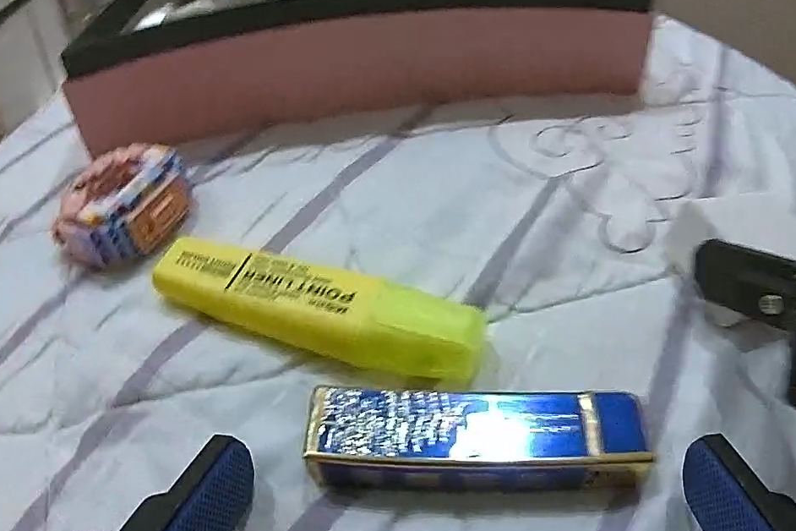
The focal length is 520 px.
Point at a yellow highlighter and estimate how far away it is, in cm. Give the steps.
Position in the image: (316, 308)
Opposite edges: (307, 354), (332, 268)
Apparent size = √((332 - 307)² + (354 - 268)²) = 90 px
Real size ≈ 2.4 cm
Depth = focal length · real size / apparent size = 520 · 2.4 / 90 = 13.9 cm
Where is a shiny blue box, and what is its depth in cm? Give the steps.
Position in the image: (477, 439)
Opposite edges: (478, 489), (480, 391)
Apparent size = √((480 - 478)² + (489 - 391)²) = 98 px
Real size ≈ 2.2 cm
Depth = focal length · real size / apparent size = 520 · 2.2 / 98 = 11.7 cm
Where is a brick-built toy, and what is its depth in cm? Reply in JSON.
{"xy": [126, 215], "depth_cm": 14.6}
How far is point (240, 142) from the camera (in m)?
0.20
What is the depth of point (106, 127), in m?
0.19
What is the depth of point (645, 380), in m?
0.13
